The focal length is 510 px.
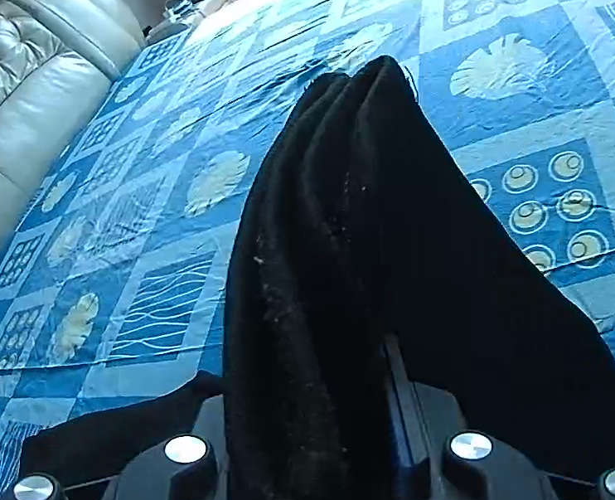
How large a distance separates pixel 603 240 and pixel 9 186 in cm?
143.2

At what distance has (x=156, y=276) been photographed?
0.686 m

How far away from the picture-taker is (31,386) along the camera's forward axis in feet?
2.303

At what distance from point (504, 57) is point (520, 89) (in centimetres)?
8.3

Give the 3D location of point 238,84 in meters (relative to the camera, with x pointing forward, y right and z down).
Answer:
(0.983, -0.142, -0.332)

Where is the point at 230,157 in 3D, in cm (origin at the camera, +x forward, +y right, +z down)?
(78.7, -12.2, -14.4)

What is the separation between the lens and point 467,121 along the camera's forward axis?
52.8cm

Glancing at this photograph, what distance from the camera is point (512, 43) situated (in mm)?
576

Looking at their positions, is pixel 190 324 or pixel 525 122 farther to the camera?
pixel 190 324

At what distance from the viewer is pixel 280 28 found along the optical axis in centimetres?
110.8

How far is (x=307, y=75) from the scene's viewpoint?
32.55 inches

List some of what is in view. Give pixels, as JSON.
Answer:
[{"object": "pants", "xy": [349, 265]}]

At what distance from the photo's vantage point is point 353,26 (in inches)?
34.70

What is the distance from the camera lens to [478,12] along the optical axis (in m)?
0.670

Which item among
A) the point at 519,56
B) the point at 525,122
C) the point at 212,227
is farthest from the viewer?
the point at 212,227

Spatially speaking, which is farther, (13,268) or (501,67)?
(13,268)

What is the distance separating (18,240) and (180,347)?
2.909 ft

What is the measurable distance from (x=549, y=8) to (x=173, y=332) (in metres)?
0.648
